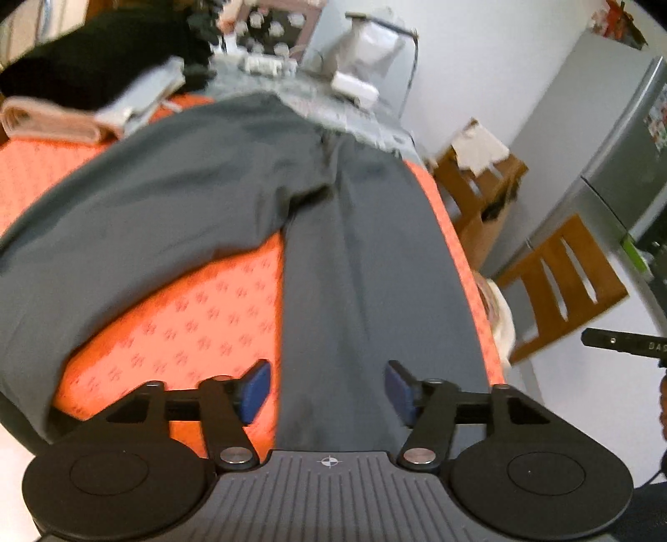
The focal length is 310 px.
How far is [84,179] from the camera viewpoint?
0.803 feet

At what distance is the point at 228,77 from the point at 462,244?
937 millimetres

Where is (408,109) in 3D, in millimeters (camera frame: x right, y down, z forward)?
(342, -781, 1158)

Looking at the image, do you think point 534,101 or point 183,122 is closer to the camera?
point 183,122

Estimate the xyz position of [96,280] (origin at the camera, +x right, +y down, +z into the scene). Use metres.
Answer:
(-0.181, -0.008, 0.196)

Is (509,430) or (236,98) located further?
(236,98)

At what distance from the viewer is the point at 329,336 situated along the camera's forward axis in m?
0.247

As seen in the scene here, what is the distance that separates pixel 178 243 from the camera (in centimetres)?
24.9

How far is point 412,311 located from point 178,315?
225mm

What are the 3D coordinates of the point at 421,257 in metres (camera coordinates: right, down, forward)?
(0.117, -0.043, 0.382)

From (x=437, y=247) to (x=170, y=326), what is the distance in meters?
0.344

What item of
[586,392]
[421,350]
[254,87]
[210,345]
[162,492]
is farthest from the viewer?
[586,392]

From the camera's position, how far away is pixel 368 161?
49.1 centimetres

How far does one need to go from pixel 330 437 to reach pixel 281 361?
2.68 inches

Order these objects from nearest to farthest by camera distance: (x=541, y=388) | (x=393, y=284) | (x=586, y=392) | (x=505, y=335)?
(x=393, y=284) < (x=505, y=335) < (x=586, y=392) < (x=541, y=388)

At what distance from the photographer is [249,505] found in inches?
1.77

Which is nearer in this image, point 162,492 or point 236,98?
point 162,492

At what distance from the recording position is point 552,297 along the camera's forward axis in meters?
0.832

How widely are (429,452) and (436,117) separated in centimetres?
144.9

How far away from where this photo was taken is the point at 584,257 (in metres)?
0.761

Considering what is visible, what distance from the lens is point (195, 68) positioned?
49.8cm

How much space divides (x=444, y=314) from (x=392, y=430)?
160 mm

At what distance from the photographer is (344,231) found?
1.160 ft
